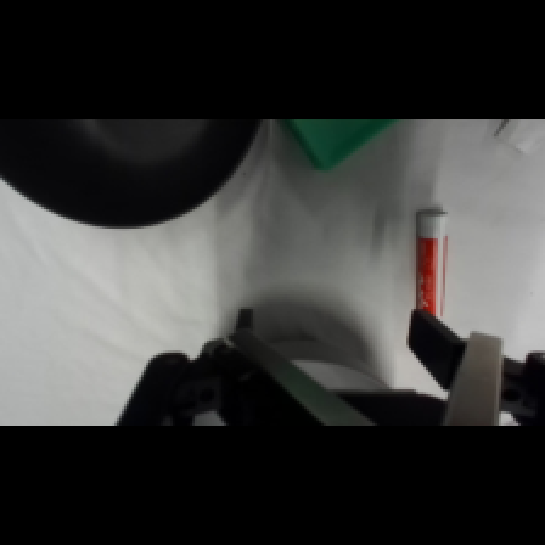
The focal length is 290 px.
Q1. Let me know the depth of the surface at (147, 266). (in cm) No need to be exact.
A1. 25

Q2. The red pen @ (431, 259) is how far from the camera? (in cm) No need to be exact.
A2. 23

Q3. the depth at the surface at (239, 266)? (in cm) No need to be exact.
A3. 24

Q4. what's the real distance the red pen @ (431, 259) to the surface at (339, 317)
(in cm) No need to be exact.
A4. 9

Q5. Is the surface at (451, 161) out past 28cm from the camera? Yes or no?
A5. No

